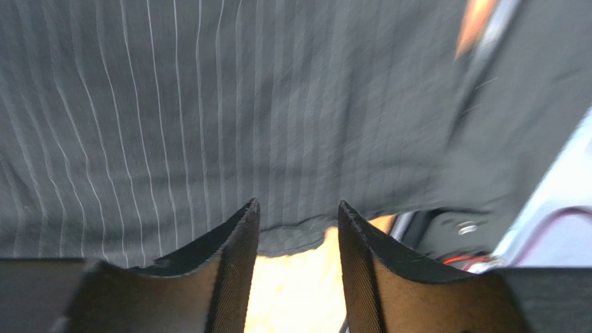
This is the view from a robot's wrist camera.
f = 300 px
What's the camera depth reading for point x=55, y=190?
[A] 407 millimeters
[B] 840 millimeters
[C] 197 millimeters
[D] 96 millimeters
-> [C]
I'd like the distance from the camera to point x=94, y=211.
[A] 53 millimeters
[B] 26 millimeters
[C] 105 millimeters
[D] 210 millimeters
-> [D]
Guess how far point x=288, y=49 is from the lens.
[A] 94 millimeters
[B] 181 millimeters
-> [B]
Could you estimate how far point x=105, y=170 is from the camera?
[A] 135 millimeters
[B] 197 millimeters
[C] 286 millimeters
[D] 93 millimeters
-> [B]
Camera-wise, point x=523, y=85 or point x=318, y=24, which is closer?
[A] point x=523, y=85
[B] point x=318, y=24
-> [B]
